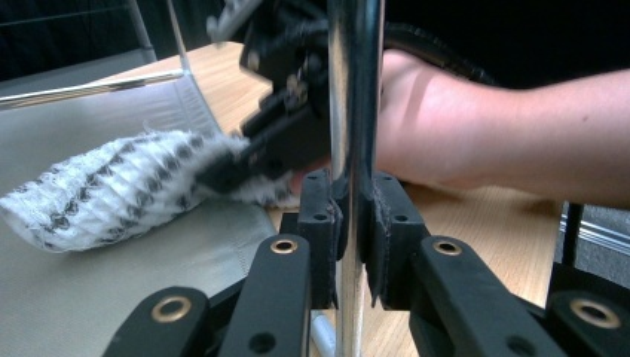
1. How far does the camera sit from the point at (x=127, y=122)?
372 millimeters
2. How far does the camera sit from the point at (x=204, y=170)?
219 millimeters
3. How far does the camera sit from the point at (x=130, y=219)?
210 millimeters
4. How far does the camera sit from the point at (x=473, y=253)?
69 millimeters
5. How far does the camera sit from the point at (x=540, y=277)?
187 millimeters
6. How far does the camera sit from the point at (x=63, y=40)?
1452 millimeters
